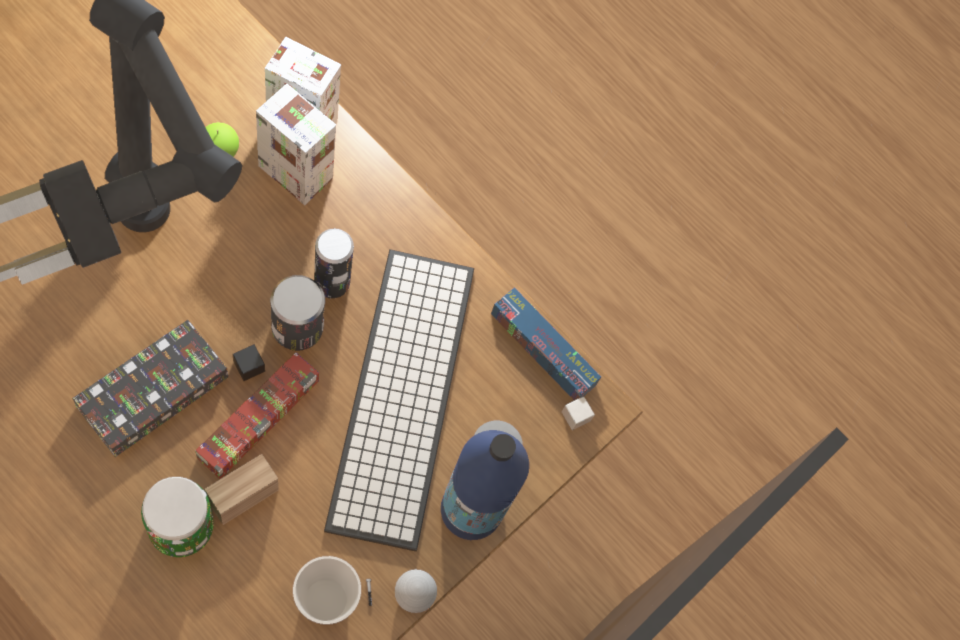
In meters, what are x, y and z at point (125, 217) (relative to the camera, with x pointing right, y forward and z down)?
(-0.425, 1.626, -0.123)

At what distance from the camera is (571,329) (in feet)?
9.367

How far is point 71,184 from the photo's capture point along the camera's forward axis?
157.7 centimetres

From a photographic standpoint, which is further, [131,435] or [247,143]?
[247,143]

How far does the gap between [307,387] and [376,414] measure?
10.4cm

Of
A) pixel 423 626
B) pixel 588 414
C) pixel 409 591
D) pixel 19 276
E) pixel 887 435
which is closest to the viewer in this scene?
pixel 19 276

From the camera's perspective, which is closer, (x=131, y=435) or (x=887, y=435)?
(x=131, y=435)

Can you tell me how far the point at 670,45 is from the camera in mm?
3154

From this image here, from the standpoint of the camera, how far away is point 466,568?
73.53 inches

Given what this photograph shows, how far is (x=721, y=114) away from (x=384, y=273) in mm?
1360

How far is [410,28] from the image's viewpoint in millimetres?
3081

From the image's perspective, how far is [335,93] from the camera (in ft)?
6.582

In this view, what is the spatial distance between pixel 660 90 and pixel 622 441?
2.783 ft

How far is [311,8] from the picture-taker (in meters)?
3.067

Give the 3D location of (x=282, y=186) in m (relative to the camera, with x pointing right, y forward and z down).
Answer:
(-0.298, 2.047, -0.201)

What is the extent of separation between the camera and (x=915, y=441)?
286.0cm

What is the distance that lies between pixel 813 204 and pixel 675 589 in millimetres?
1705
